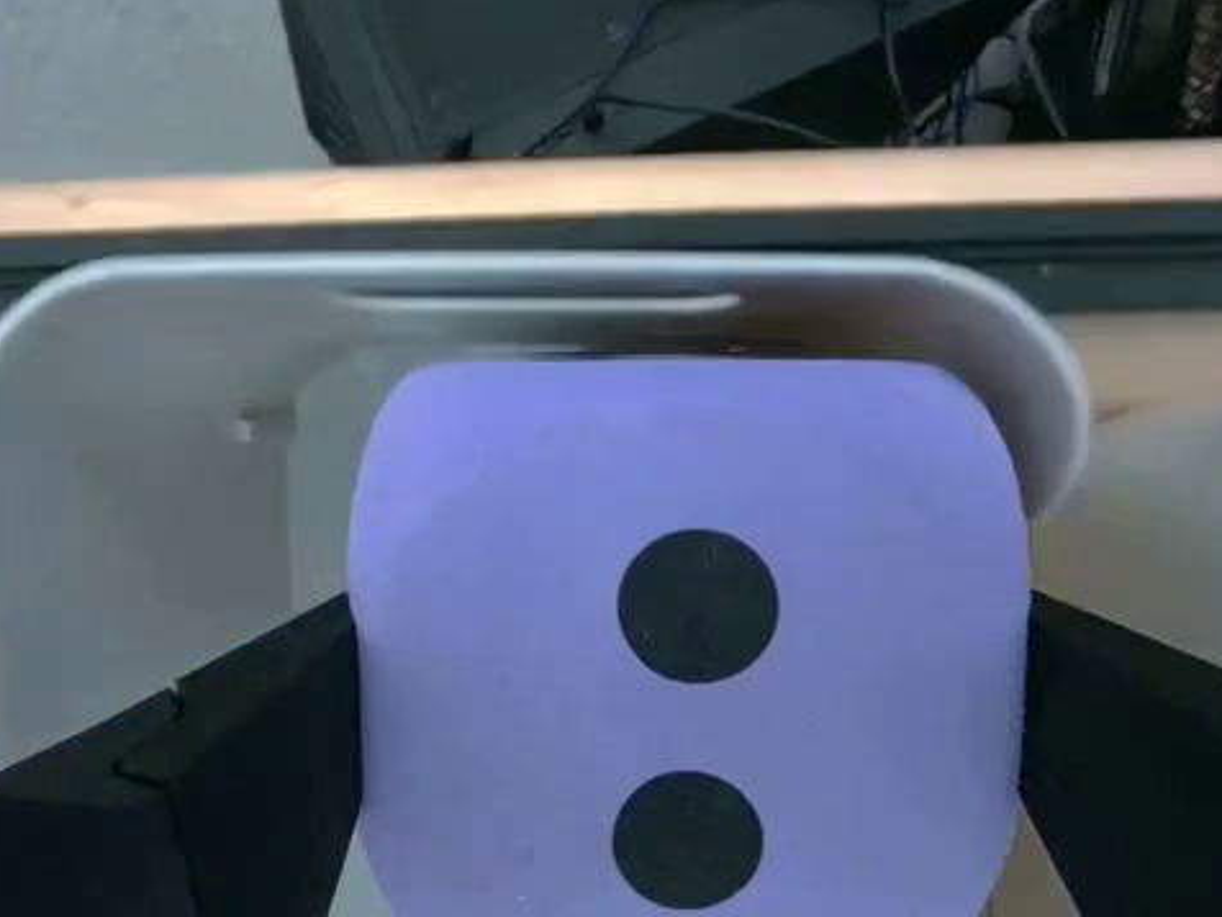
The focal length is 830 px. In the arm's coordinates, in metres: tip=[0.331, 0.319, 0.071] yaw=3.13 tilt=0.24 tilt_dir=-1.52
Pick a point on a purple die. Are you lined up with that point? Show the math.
Purple die: pixel (686, 638)
Spot straight below the gripper: (679, 608)
Gap right in the picture ≈ 0.000 m
Gap up in the picture ≈ 0.003 m
Picture right, in the arm's axes = (cos(yaw), sin(yaw)) = (cos(3.13), sin(3.13)) = (-1.000, 0.012)
Picture up, in the arm's axes = (-sin(yaw), cos(yaw)) = (-0.012, -1.000)
Move = gap right · picture right + gap up · picture up = 0.000 · (-1.000, 0.012) + 0.003 · (-0.012, -1.000) = (0.000, -0.003) m
New position = tip + move = (0.331, 0.319) + (0.000, -0.003) = (0.331, 0.316) m
Length of the move = √(0.000² + (-0.003)²) = 0.003 m
Lined up (within 0.02 m)? 0.003 < 0.02, so yes
